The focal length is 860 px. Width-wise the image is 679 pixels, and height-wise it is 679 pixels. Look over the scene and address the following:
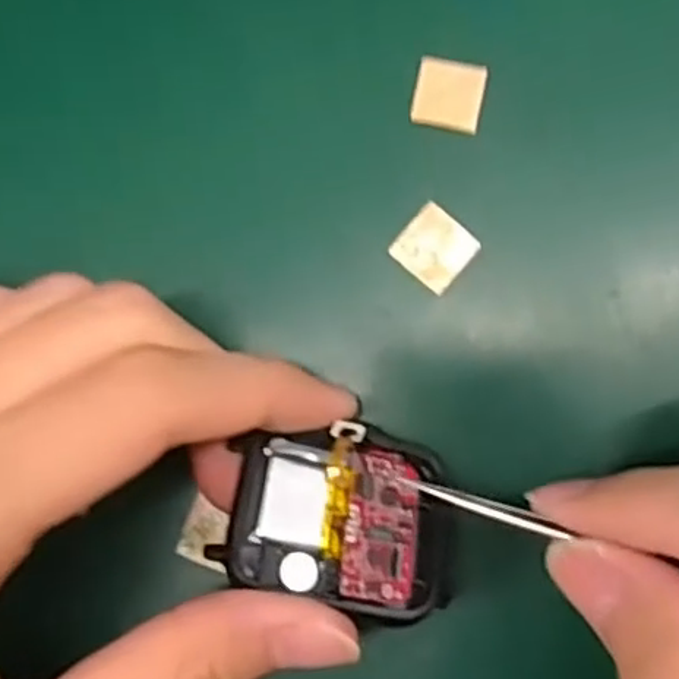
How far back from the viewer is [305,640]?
159 millimetres

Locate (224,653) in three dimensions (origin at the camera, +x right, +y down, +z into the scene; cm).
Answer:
(-2.1, 5.6, 15.7)

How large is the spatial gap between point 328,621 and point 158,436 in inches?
1.85

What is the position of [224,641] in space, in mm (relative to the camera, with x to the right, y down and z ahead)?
(-21, 54, 157)

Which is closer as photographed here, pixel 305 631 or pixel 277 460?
pixel 305 631

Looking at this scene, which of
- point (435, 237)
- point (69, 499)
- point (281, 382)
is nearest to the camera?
point (69, 499)

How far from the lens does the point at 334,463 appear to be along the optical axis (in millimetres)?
181

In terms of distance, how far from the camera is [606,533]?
15.3cm

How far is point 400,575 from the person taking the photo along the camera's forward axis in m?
0.174

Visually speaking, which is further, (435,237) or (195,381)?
(435,237)

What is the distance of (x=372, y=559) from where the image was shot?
0.573ft

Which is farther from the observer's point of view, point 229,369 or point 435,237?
point 435,237

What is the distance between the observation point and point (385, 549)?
0.176 m

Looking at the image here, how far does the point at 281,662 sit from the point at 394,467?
0.046 m

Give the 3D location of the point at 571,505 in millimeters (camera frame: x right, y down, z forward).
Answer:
(43, 31, 159)

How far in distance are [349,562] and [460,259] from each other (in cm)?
7.0

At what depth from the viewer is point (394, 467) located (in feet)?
0.608

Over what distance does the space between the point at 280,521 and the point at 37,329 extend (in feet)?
0.196

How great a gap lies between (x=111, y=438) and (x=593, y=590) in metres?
0.088

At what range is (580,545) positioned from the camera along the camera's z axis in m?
0.156

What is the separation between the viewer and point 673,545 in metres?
0.145

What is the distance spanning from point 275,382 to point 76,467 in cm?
4.2

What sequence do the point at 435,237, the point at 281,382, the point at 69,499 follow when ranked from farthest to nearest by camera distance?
the point at 435,237 → the point at 281,382 → the point at 69,499
